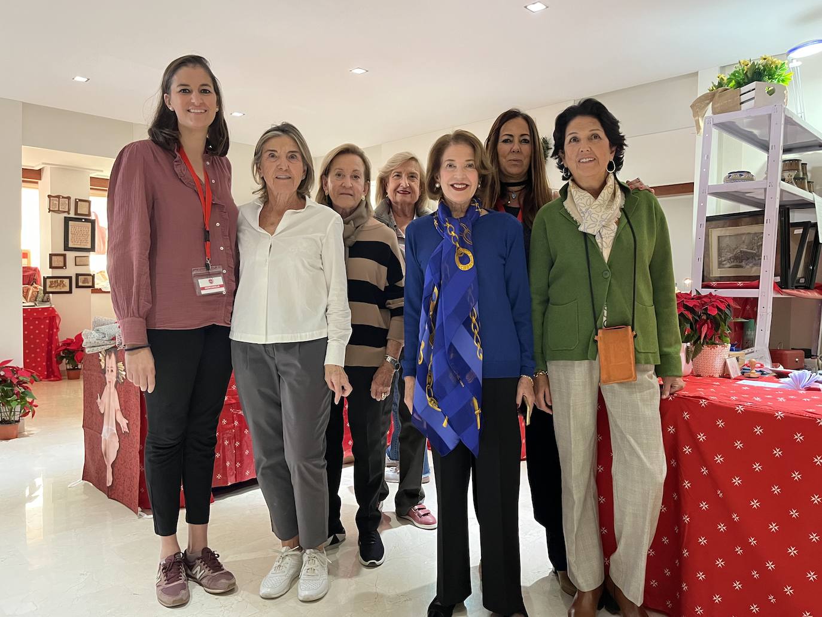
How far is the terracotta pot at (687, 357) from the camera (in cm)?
215.0
